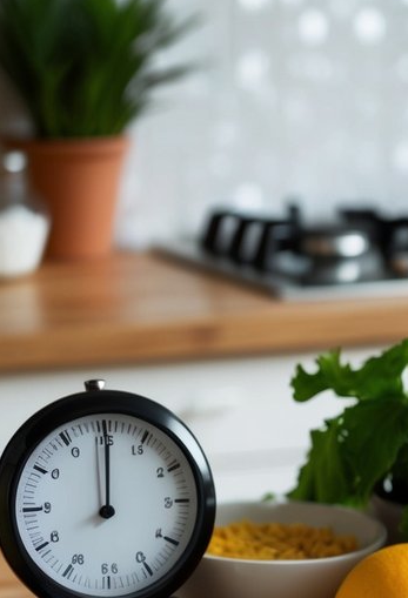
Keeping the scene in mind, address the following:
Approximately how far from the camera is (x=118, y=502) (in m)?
1.04

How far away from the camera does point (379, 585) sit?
1003 millimetres

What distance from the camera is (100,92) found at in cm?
249

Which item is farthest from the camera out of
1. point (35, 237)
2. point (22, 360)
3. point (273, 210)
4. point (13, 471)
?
point (273, 210)

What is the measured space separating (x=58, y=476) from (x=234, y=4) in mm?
1859

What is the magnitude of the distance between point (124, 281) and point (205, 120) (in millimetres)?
476

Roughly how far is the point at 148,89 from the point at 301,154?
13.8 inches

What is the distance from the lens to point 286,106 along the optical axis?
2.84 metres

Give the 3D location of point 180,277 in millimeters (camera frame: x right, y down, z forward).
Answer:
(-37, -33, 2463)

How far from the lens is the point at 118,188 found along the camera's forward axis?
8.50 ft

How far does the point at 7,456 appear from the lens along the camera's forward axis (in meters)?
1.02

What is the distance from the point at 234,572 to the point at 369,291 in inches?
49.5

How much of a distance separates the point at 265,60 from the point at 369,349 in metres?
0.76

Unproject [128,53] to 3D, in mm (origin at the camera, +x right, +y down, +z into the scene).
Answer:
(-120, -393, 2509)

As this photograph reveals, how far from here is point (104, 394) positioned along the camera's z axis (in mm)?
1028

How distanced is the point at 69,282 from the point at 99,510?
140cm

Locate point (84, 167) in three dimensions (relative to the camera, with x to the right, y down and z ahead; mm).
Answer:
(-192, -211, 2521)

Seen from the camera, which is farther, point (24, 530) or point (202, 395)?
point (202, 395)

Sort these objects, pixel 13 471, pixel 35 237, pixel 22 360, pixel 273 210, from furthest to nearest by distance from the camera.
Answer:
pixel 273 210, pixel 35 237, pixel 22 360, pixel 13 471

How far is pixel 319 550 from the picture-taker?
1.12 m

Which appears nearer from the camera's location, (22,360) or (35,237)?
(22,360)

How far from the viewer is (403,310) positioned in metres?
2.22

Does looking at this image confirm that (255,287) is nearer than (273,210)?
Yes
